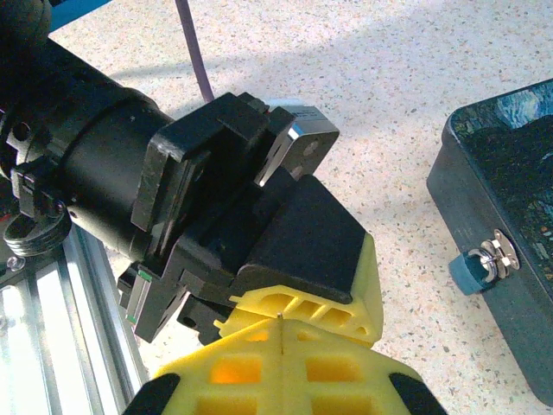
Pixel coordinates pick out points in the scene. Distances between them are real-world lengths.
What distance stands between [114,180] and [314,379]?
0.283 ft

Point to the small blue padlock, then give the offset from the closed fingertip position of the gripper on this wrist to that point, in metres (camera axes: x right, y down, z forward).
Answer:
[471, 270], offset (0.120, 0.003, 0.118)

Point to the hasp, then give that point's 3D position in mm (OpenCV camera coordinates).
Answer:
(499, 251), at (122, 22, 184)

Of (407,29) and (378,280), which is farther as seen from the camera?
(407,29)

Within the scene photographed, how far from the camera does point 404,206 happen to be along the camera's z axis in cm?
26.4

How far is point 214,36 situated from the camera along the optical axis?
1.283 ft

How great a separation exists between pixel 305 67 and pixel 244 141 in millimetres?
277

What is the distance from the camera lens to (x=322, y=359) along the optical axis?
0.071m

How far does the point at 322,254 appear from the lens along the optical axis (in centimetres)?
11.5

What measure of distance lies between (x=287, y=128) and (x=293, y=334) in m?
0.078

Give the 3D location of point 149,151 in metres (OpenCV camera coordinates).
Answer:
(-0.033, -0.015, 0.086)

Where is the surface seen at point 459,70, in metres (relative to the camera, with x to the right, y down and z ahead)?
(0.167, -0.130, 0.309)

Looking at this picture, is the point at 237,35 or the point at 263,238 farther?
the point at 237,35

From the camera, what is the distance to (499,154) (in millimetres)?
188

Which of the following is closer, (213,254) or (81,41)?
(213,254)

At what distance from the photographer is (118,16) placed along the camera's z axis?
443 millimetres

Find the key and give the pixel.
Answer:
(279, 316)

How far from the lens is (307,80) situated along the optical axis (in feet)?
1.104

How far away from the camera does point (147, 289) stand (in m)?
0.119

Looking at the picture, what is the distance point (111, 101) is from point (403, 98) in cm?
26.4
